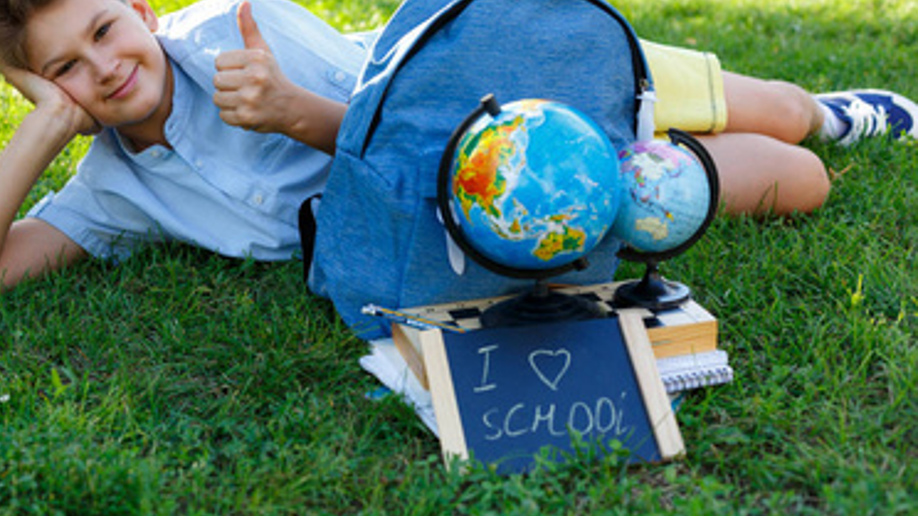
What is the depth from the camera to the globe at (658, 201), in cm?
201.6
